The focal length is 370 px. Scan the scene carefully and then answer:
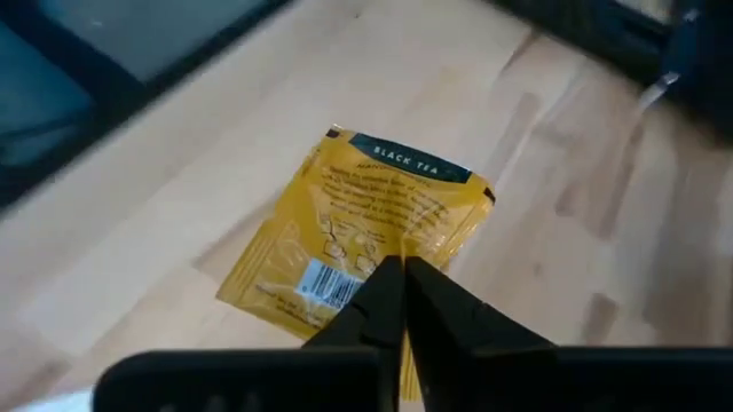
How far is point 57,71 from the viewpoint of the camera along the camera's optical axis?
23.5cm

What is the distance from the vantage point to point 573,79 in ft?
0.98

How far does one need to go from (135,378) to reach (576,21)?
0.40m

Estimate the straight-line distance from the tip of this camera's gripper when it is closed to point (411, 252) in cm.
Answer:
0.6

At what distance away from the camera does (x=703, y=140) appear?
0.952ft

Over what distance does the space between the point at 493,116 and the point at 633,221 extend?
11.9 cm

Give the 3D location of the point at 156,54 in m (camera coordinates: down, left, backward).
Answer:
(-0.105, 0.149, -0.252)

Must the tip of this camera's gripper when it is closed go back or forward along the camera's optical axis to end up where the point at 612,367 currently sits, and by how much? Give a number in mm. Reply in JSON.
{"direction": "back", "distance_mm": 74}

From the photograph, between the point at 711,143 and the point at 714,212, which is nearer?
the point at 714,212

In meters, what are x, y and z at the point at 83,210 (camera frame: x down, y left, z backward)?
(0.001, 0.158, -0.200)

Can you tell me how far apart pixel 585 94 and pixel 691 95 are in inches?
3.50

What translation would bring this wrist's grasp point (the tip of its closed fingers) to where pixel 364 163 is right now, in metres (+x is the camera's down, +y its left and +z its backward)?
(-0.034, 0.013, -0.017)

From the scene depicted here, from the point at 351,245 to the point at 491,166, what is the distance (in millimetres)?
166

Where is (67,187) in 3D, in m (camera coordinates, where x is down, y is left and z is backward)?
(-0.011, 0.170, -0.204)

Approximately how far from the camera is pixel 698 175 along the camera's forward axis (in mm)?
274

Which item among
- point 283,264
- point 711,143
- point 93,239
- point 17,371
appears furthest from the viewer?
point 711,143

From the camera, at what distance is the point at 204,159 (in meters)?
0.22

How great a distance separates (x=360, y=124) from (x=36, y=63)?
0.689ft

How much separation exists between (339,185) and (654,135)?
0.28 metres

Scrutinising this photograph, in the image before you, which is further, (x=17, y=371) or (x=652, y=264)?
(x=652, y=264)

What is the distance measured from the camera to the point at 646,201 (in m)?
0.26

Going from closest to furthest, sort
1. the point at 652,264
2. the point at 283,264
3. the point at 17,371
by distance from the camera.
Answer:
the point at 283,264 < the point at 17,371 < the point at 652,264

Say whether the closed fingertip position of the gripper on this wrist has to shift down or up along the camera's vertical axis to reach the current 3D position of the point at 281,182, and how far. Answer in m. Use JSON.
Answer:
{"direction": "up", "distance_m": 0.034}

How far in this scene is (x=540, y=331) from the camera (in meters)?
0.21

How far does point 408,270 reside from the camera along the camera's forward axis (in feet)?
0.31

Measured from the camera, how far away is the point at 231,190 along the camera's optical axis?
0.22 m
